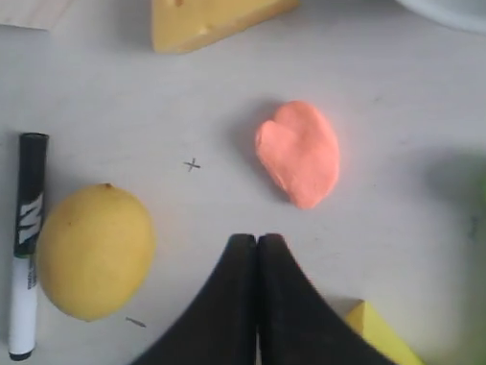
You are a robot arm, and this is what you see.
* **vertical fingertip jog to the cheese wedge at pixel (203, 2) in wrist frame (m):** up 0.055
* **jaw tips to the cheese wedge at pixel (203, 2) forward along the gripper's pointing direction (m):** 0.137
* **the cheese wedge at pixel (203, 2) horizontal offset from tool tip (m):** left 0.023
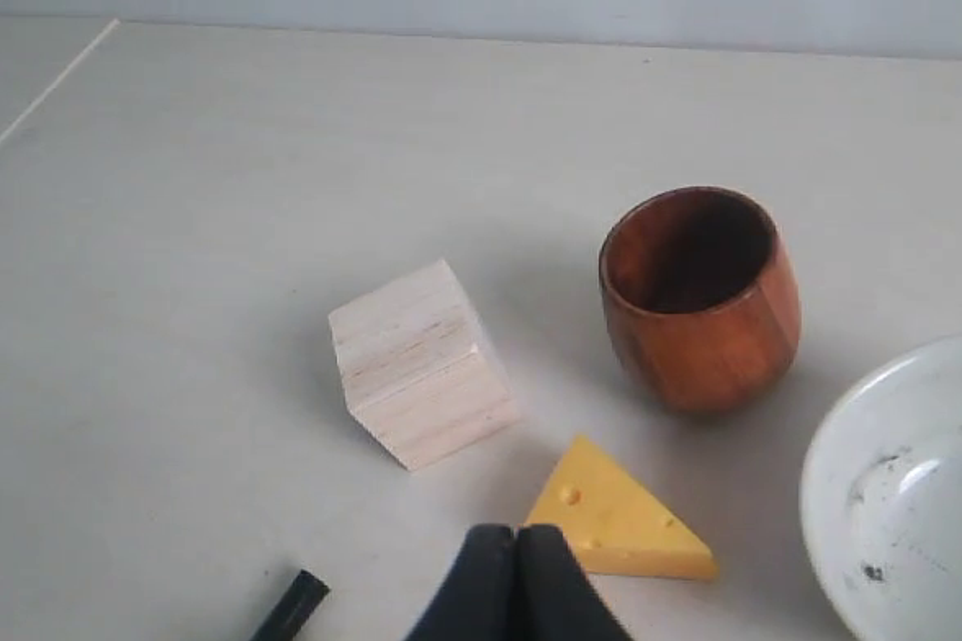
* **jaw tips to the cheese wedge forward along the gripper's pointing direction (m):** 0.163
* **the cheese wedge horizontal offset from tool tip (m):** right 0.042
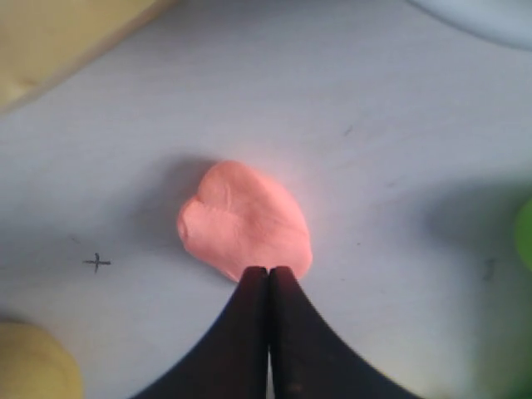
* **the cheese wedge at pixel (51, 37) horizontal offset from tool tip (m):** left 0.052
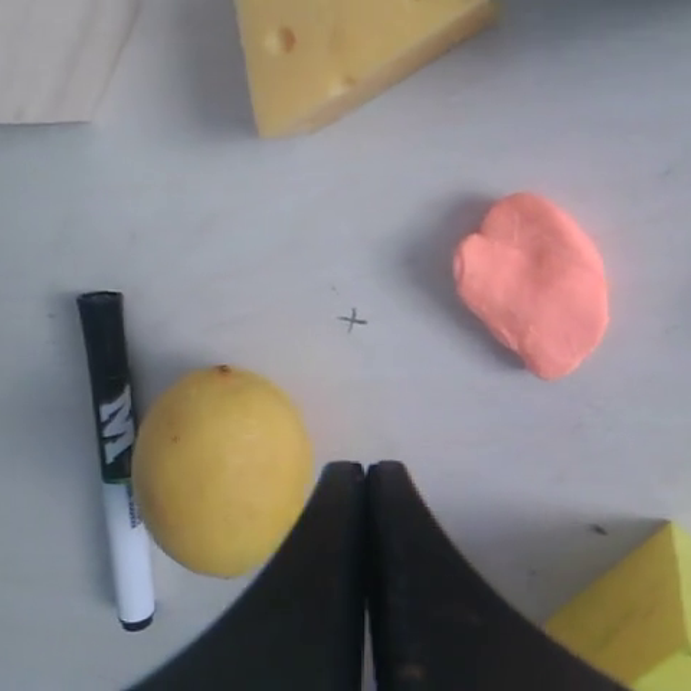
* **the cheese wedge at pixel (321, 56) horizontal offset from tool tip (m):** left 0.011
